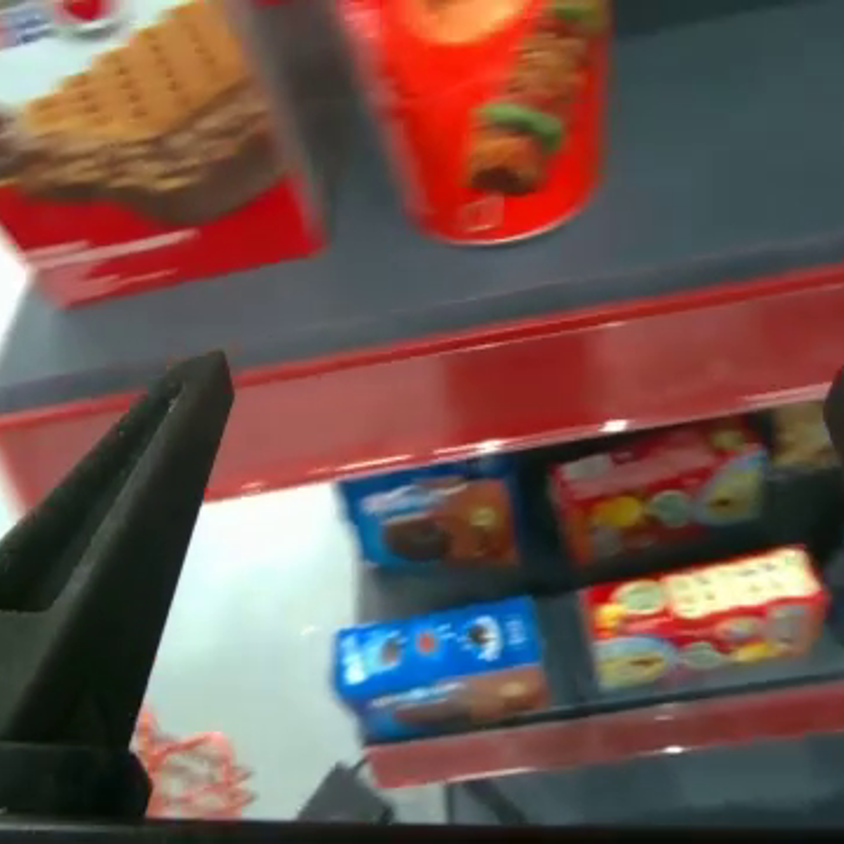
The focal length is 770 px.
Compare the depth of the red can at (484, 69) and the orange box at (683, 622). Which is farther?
the orange box
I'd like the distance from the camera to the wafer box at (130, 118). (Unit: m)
0.214 m
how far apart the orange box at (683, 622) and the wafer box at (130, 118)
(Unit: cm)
42.5 cm
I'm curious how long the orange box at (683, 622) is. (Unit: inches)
6.1 in
